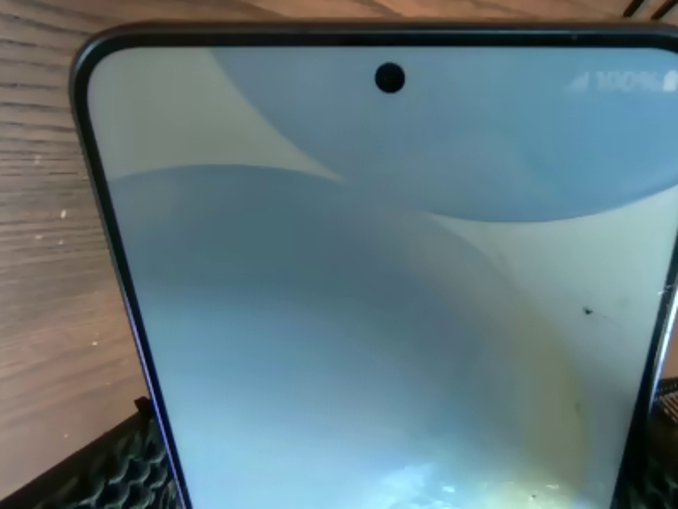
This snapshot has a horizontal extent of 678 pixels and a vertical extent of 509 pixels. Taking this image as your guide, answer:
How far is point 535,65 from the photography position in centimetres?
5.8

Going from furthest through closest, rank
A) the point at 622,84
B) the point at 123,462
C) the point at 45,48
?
the point at 45,48, the point at 123,462, the point at 622,84

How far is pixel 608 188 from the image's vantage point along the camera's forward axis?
6.3 centimetres

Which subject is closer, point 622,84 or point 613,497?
point 622,84

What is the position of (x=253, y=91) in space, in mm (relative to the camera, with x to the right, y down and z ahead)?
(-9, -18, 63)

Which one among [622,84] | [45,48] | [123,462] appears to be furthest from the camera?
[45,48]

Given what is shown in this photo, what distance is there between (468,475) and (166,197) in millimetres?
62

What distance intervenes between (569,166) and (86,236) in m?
0.153

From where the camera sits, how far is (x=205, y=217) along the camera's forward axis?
7.2 centimetres

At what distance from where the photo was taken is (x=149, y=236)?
0.074m

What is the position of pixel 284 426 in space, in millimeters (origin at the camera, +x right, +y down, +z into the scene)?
(-8, 26, 87)

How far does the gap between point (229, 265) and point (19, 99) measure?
0.278 feet

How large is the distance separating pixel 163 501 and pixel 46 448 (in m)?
0.231

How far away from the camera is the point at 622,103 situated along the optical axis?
5.8 centimetres

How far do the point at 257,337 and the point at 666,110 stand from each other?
0.195 ft

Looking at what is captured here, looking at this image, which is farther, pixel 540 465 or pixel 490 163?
pixel 540 465

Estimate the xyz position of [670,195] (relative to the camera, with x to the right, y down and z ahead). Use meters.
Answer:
(0.040, -0.007, 0.062)

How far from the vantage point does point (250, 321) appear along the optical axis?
0.078m

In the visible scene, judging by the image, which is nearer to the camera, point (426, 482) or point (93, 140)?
point (93, 140)

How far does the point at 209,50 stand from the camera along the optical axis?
6.2 cm

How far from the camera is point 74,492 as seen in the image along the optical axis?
0.070 metres

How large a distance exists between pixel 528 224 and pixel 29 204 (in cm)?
13.6

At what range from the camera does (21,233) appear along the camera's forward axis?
0.161 meters
